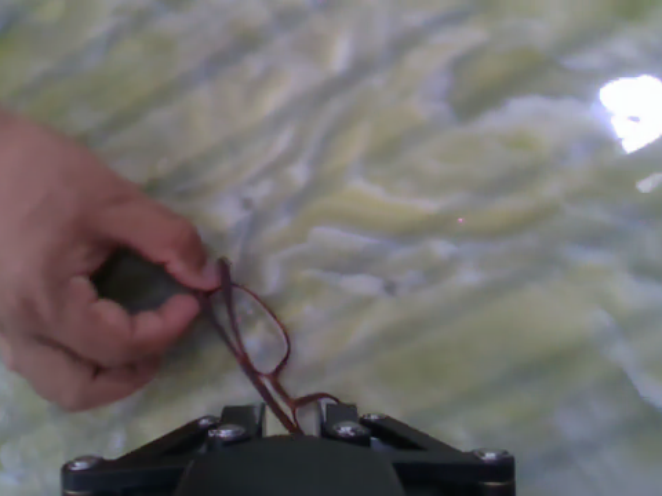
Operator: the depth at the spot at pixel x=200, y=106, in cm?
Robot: 31.3 centimeters.
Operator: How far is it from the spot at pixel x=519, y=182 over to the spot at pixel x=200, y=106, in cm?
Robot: 16.0 centimeters.
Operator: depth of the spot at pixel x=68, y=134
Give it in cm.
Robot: 32.3 centimeters.
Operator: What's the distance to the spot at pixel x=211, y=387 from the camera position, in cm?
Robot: 31.7 centimeters.
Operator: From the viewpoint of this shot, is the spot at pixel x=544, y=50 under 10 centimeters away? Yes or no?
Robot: No.
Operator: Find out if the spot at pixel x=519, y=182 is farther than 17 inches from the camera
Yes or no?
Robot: No.
